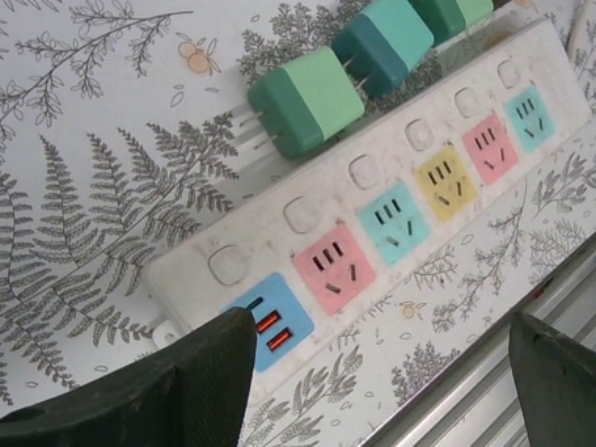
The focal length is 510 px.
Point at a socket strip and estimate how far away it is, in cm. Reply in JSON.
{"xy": [300, 257], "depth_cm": 24.2}
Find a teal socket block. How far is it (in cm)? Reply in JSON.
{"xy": [307, 100], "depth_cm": 25.0}
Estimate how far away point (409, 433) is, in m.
0.307
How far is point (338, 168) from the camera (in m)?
0.254
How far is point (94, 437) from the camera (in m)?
0.068
